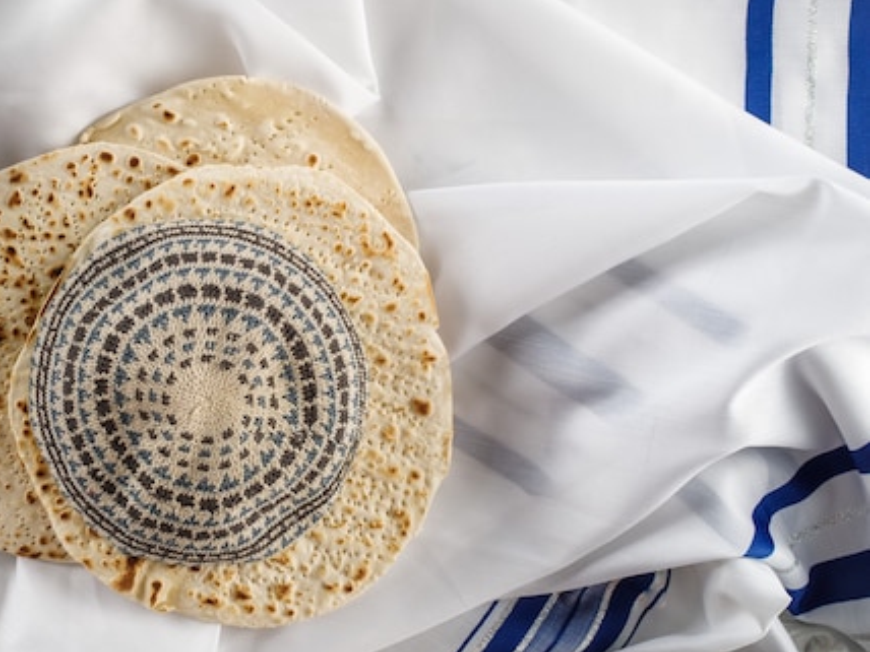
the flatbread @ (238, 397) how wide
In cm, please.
22.5

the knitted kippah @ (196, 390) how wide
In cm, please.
17.0

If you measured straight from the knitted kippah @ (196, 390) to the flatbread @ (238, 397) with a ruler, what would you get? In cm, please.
2.1

